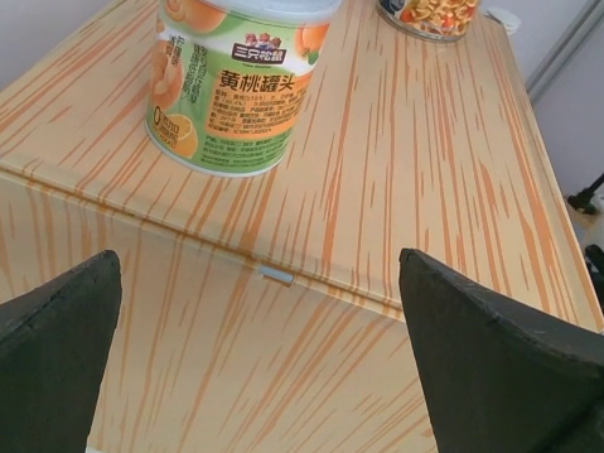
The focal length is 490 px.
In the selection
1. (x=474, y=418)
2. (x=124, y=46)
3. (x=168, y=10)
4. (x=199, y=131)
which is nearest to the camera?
(x=474, y=418)

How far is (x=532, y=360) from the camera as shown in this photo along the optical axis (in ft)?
0.26

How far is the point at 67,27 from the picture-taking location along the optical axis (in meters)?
0.57

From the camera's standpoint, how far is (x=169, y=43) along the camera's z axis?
0.649 ft

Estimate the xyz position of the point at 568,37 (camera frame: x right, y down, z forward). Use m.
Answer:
(0.457, -0.326, 0.856)

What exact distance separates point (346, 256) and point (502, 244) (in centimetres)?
9.0

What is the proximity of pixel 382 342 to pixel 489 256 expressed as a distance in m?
0.07

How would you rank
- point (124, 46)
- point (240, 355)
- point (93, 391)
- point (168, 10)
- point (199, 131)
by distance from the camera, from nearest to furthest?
point (93, 391), point (168, 10), point (199, 131), point (240, 355), point (124, 46)

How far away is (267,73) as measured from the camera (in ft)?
0.65

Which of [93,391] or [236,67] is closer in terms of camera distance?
[93,391]

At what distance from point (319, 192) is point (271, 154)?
30 millimetres

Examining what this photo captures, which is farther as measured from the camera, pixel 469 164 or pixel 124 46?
pixel 469 164

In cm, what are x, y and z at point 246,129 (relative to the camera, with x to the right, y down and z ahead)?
(-2.5, -4.3, 21.4)

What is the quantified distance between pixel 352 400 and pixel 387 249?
9.1cm

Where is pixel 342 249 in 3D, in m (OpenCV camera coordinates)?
(0.017, 0.010, 0.219)

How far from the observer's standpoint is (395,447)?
0.29 m

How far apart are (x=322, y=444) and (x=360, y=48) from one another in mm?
280

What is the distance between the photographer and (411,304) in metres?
0.14

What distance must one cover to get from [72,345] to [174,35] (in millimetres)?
135

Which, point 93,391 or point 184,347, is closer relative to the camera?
point 93,391

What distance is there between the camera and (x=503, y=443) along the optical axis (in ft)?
0.30

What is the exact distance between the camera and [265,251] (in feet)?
0.66

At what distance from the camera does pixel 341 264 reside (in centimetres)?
21.2
